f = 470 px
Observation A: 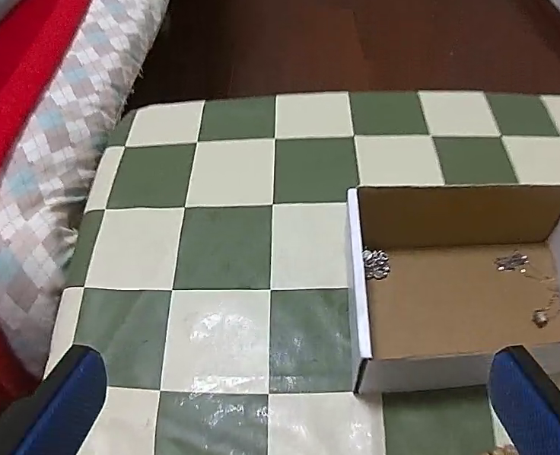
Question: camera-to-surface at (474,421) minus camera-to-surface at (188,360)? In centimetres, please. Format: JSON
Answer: {"value_cm": -4.1}

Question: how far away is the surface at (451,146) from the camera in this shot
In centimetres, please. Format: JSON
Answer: {"value_cm": 41.0}

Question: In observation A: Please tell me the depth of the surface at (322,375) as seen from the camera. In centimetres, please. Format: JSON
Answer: {"value_cm": 29.8}

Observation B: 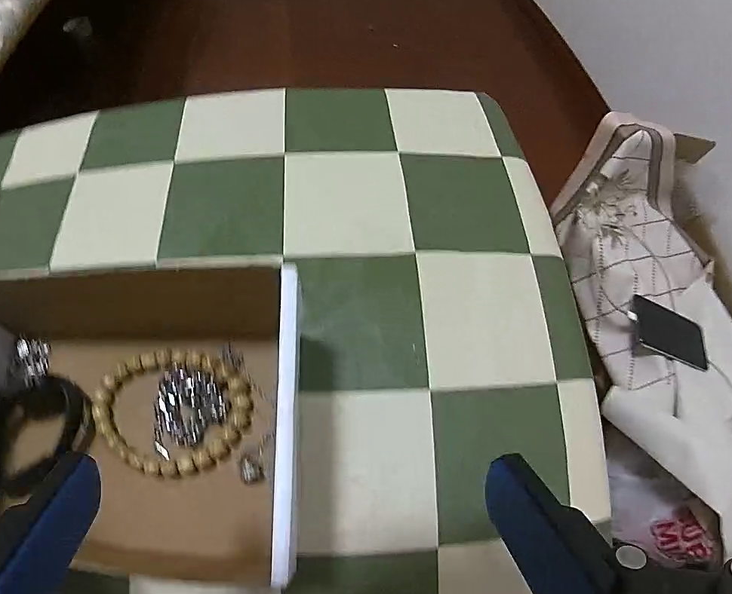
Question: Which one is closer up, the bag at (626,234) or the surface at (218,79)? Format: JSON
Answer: {"value": "bag at (626,234)"}

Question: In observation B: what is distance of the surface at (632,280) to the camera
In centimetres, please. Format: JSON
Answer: {"value_cm": 55.4}

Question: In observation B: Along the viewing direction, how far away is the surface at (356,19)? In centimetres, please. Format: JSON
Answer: {"value_cm": 110.6}

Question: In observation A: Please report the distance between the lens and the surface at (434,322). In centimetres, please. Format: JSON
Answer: {"value_cm": 31.1}

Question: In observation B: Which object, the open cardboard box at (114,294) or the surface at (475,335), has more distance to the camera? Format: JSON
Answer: {"value": "surface at (475,335)"}

